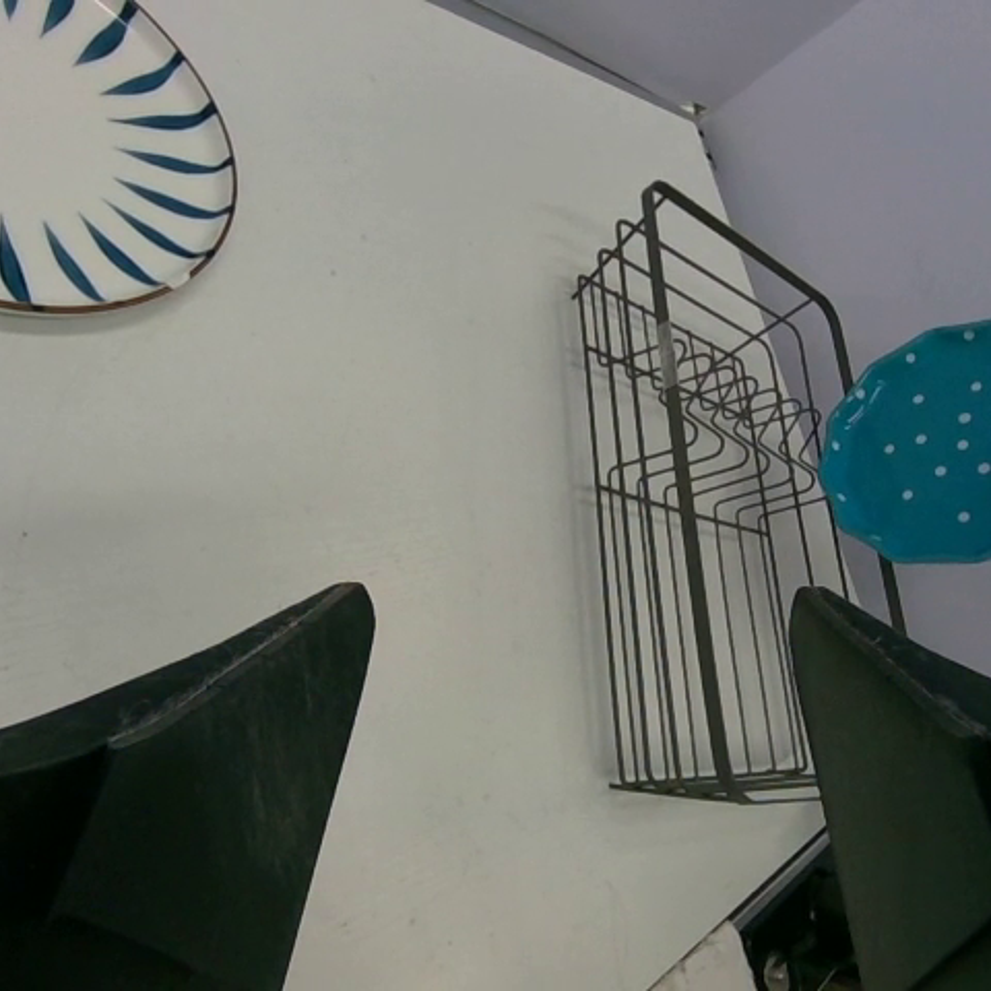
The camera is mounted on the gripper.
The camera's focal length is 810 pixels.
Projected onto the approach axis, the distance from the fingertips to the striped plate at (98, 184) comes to 26.8cm.
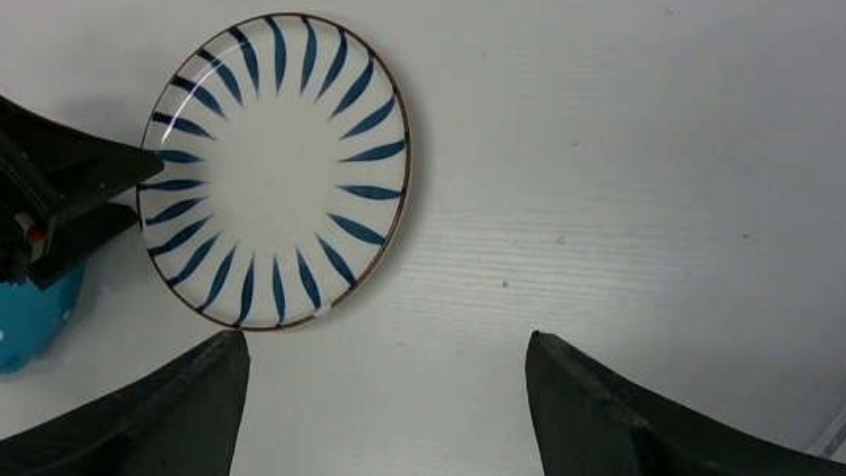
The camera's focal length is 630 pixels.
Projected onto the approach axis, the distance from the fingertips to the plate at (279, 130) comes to 24.2cm.
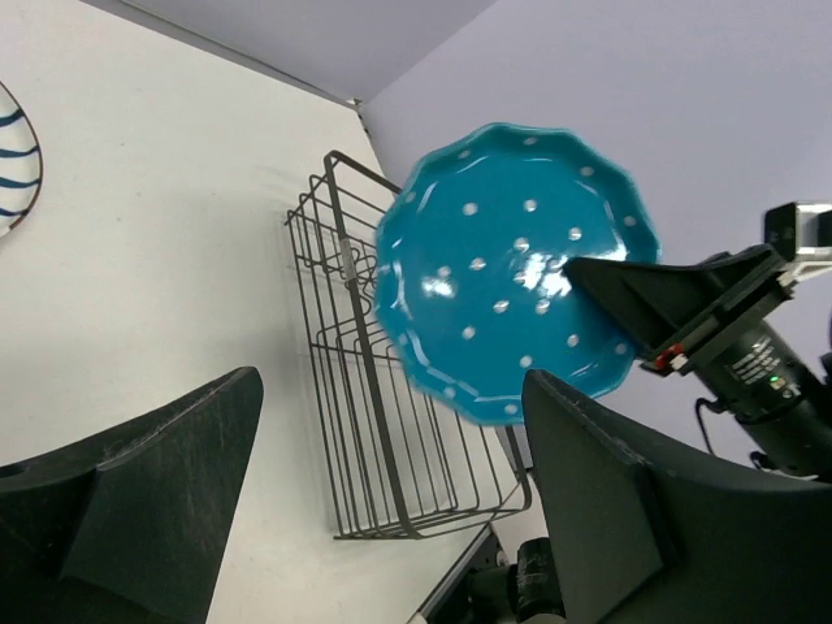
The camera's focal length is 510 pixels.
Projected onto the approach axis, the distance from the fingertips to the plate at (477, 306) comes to 13.8cm.
